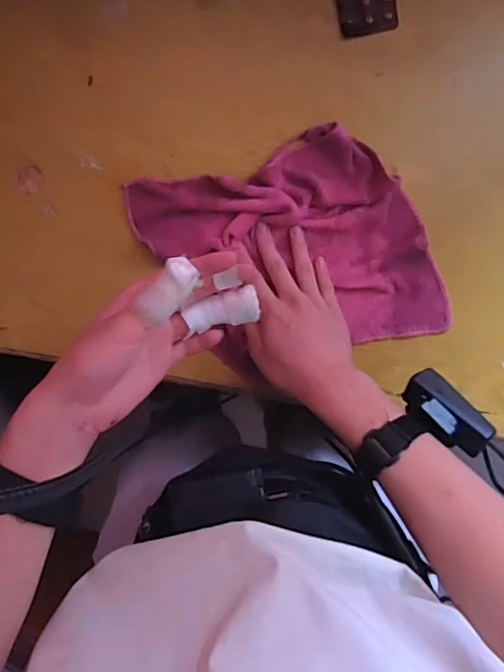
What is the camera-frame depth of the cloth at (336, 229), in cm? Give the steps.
Opposite edges: (132, 231), (425, 231)
Physical size parallel to the image plane ≈ 30.2 cm
Size in the image = 425 − 132 = 293 px
Focal length ≈ 490 px
Depth = focal length × physical size / size in the image = 490 × 30.2 / 293 = 50.5 cm
